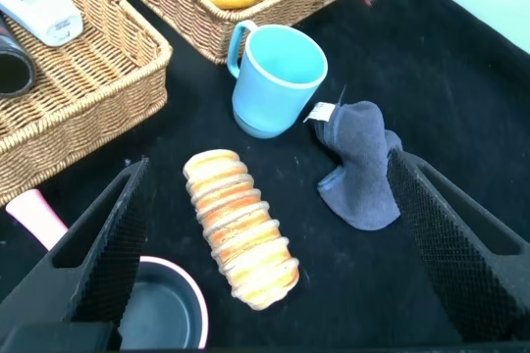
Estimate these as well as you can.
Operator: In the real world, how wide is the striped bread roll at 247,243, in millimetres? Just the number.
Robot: 56
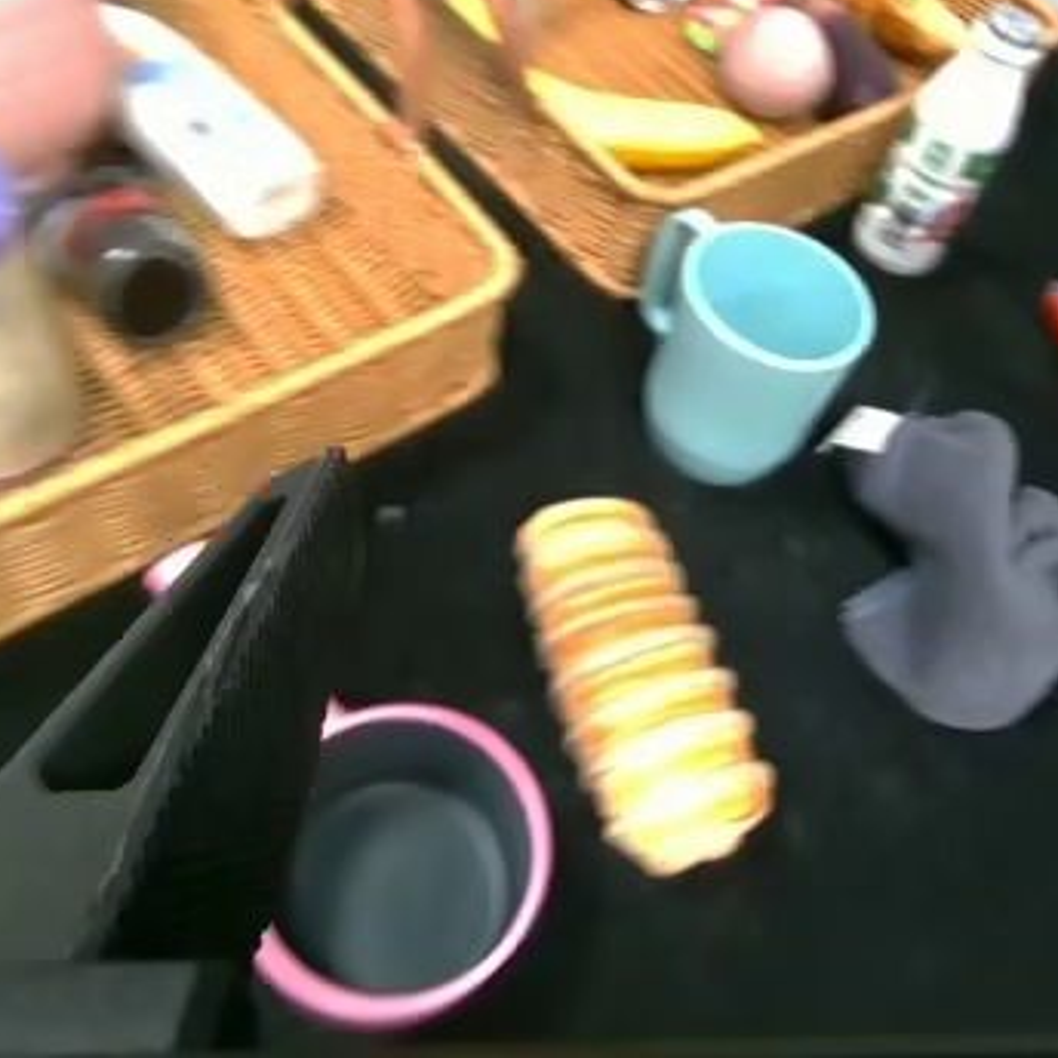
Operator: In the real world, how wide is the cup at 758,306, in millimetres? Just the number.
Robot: 79
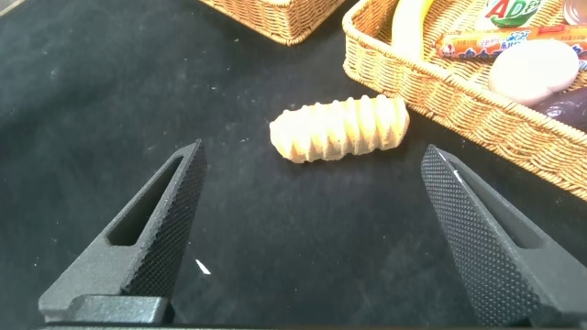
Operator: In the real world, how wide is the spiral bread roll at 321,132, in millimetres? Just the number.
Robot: 58
